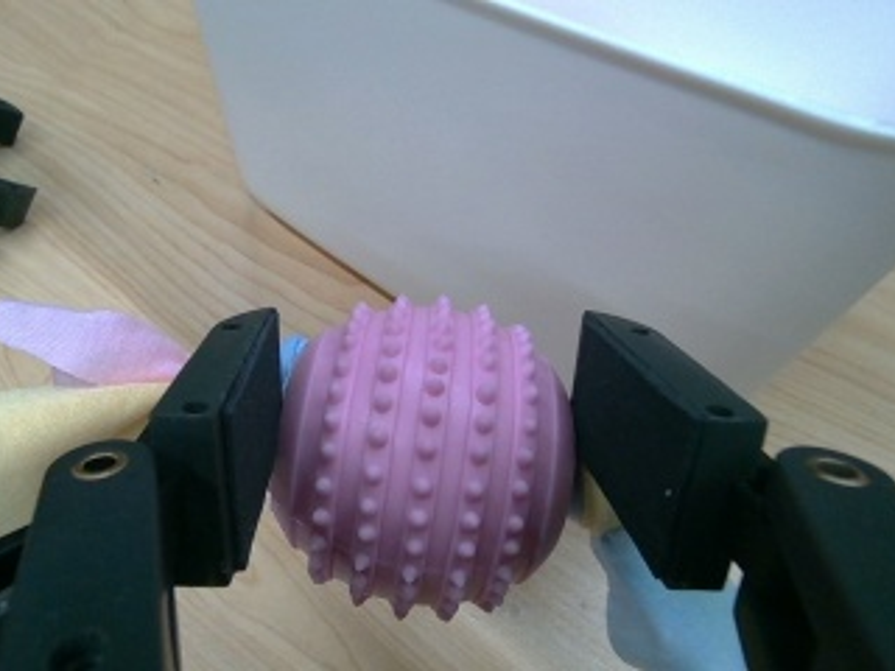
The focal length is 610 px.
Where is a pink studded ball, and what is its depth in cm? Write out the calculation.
Pixel: (418, 487)
Endpoints: (282, 435), (572, 483)
Apparent span = √((572 − 282)² + (483 − 435)²) = 294 px
Actual span ≈ 4.6 cm
Distance = focal length × actual span / apparent span = 610 × 4.6 / 294 = 9.5 cm
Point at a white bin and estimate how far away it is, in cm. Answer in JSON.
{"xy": [552, 169], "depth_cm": 15.6}
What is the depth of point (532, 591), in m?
0.203
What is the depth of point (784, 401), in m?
0.242
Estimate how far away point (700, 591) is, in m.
0.086
